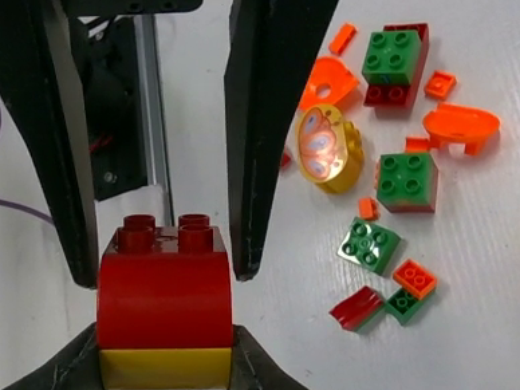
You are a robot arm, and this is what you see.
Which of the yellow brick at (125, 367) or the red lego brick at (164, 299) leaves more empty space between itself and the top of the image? the yellow brick
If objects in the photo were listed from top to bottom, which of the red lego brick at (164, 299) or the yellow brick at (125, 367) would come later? the yellow brick
